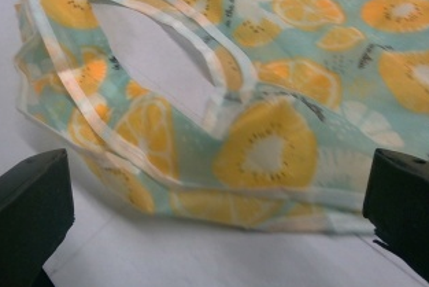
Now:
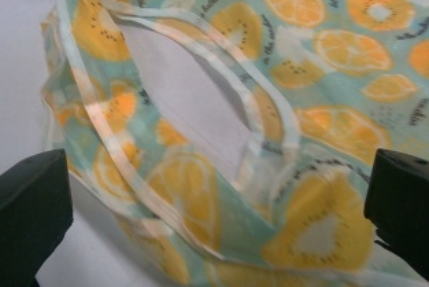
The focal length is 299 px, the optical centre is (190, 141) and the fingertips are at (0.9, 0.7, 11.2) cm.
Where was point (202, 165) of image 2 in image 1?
[160, 104]
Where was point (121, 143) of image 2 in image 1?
[93, 105]
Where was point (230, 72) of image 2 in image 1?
[194, 35]
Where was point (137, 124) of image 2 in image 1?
[109, 87]
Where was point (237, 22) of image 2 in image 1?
out of view
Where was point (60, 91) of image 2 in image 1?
[36, 64]
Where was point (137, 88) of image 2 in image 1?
[107, 55]
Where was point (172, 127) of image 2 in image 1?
[140, 86]
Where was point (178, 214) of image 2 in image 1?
[143, 153]
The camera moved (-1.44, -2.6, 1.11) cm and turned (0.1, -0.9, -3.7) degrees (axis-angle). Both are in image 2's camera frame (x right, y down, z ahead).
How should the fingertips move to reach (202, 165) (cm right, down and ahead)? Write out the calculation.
Same point in image 1: (160, 104)
Lens distortion: small
Corrected for the turn = (160, 104) rotated by (-0.1, 0.9, 3.7) degrees = (167, 103)
Disparity in y = 103 - 165 = -62 px
Pixels from centre = 103 - 141 = -38 px
Depth = (focal length · move down - pixels from centre · move ahead) / disparity = (299 · (-2.6) - (-38) · 1.11) / (-62) = (-777.4 - (-42.18)) / (-62) = -735.22 / (-62) = 11.9 cm
Right of the camera = (x - centre x) · depth / focal length = (202 - 190) · 11.9 / 299 = 0.5 cm
Down from the camera = (y - centre y) · depth / focal length = (165 - 141) · 11.9 / 299 = 1.0 cm
Offset = (right, down, depth) - fingertips = (0.5, 1.0, 11.9) - (0.9, 0.7, 11.2) = (-0.4, 0.3, 0.7) cm
Between the fingers? maybe
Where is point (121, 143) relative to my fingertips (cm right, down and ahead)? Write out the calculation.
Same point in image 1: (93, 105)
Lens distortion: small
Corrected for the turn = (93, 105) rotated by (-0.1, 0.9, 3.7) degrees = (101, 100)
Disparity in y = 100 - 143 = -43 px
Pixels from centre = 100 - 141 = -41 px
Depth = (focal length · move down - pixels from centre · move ahead) / disparity = (299 · (-2.6) - (-41) · 1.11) / (-43) = (-777.4 - (-45.51)) / (-43) = -731.89 / (-43) = 17.0 cm
Right of the camera = (x - centre x) · depth / focal length = (121 - 190) · 17.0 / 299 = -3.9 cm
Down from the camera = (y - centre y) · depth / focal length = (143 - 141) · 17.0 / 299 = 0.1 cm
Offset = (right, down, depth) - fingertips = (-3.9, 0.1, 17.0) - (0.9, 0.7, 11.2) = (-4.8, -0.6, 5.8) cm
Between the fingers? no
